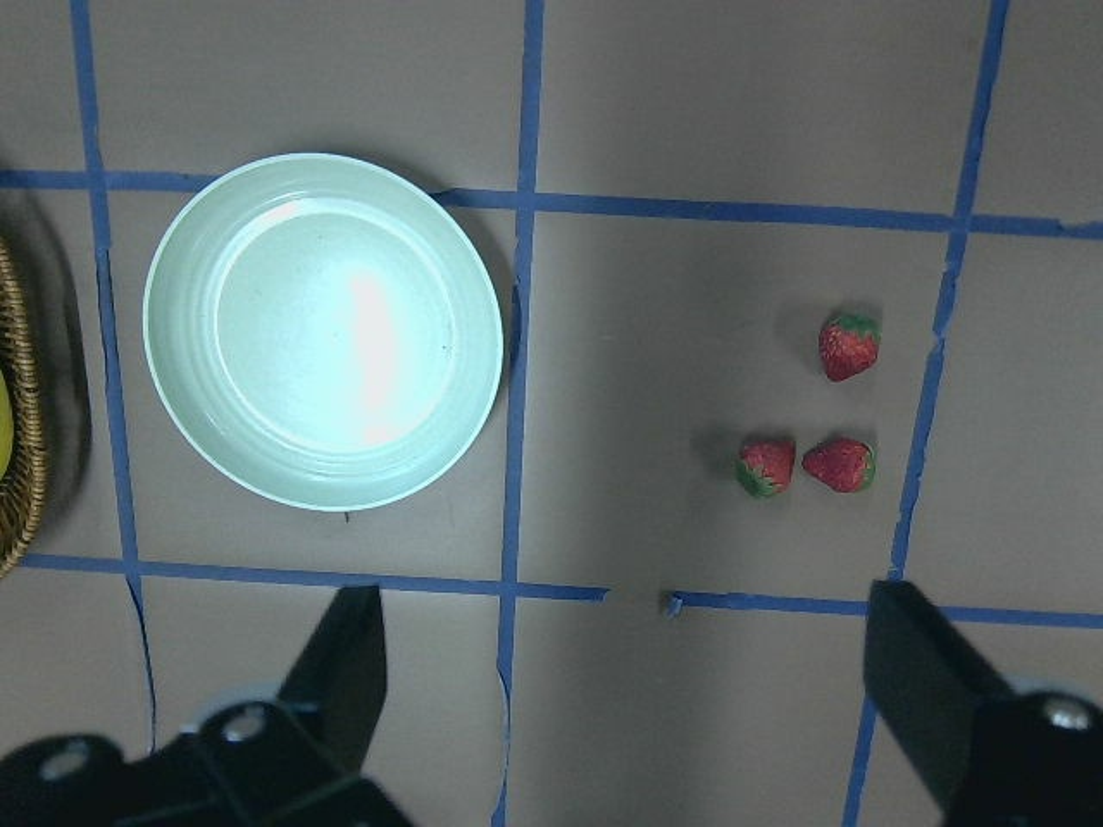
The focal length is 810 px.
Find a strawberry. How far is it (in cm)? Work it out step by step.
Position in the image: (848, 336)
Opposite edges: (849, 314), (849, 376)
Size in pixels = 376 - 314 = 62 px
True size ≈ 3.3 cm
Distance from the camera = focal length × true size / size in pixels = 810 × 3.3 / 62 = 43.1 cm
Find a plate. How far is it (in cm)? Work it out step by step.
Position in the image: (323, 319)
Opposite edges: (191, 201), (452, 462)
Size in pixels = √((452 - 191)² + (462 - 201)²) = 369 px
True size ≈ 19.4 cm
Distance from the camera = focal length × true size / size in pixels = 810 × 19.4 / 369 = 42.6 cm
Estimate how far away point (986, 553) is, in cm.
49.1
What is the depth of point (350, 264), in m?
0.44
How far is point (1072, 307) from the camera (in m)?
0.45
